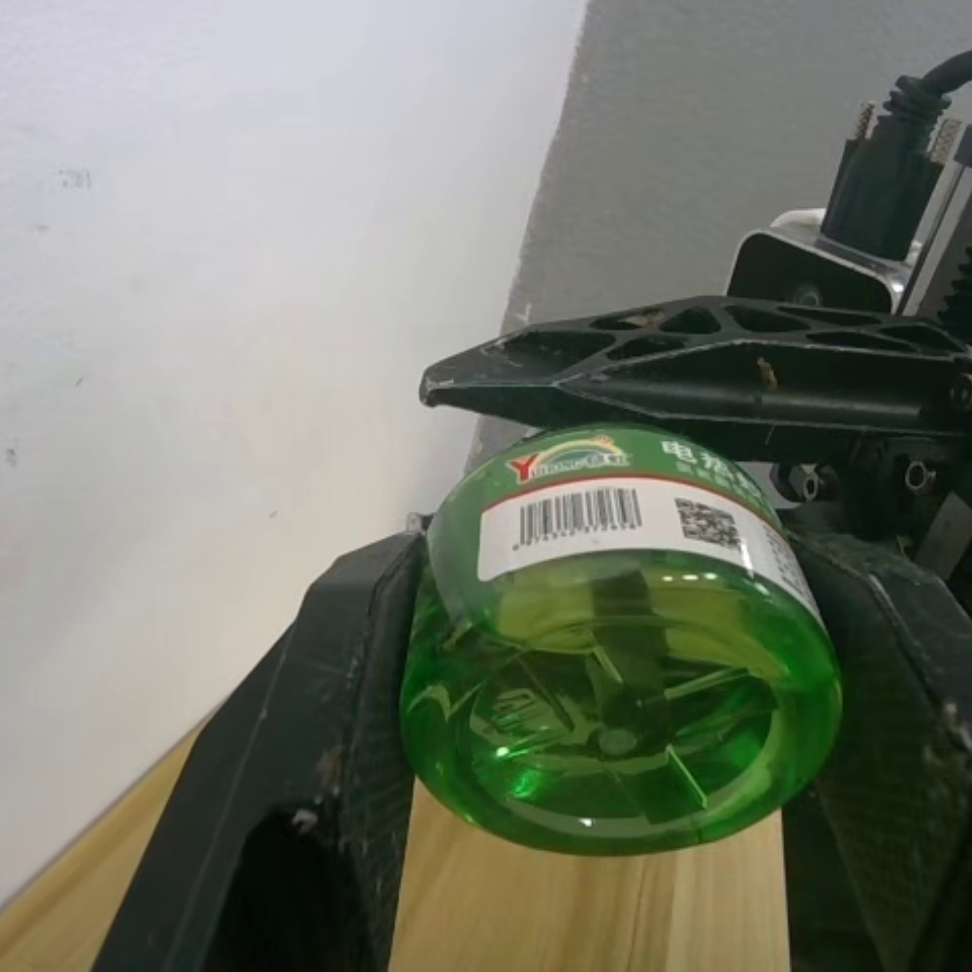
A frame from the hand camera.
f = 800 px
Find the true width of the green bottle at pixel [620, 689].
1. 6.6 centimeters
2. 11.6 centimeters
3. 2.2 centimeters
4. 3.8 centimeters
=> 4
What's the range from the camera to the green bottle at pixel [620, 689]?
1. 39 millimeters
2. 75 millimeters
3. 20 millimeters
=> 2
